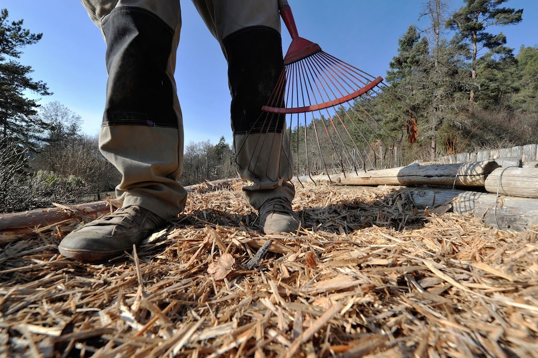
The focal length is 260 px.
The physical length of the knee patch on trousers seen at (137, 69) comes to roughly 307 millimeters.
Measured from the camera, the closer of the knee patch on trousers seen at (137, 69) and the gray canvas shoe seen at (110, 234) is the gray canvas shoe.
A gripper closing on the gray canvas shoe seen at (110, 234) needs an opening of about 93 millimeters.
